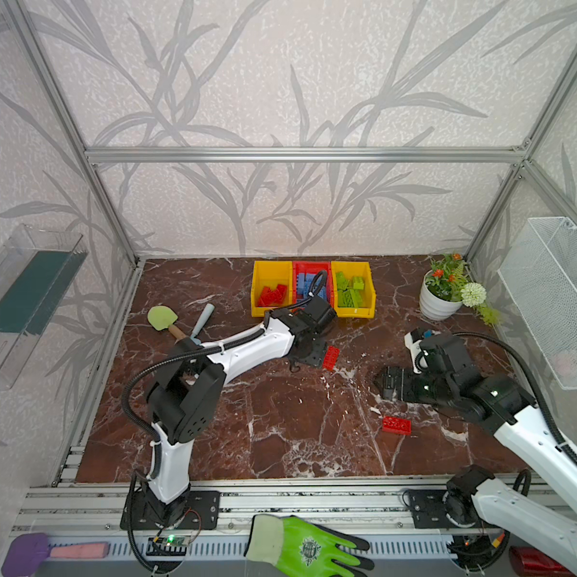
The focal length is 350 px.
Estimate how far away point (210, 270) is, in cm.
120.8
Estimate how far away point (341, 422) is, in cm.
87.4
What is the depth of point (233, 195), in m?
1.083
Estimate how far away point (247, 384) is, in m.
0.941
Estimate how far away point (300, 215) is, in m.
1.143
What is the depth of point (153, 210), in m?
1.122
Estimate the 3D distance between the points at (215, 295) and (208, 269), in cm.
12.6
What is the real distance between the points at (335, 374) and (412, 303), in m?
0.360
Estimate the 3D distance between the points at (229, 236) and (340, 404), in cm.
65.4
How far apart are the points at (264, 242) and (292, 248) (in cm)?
10.2
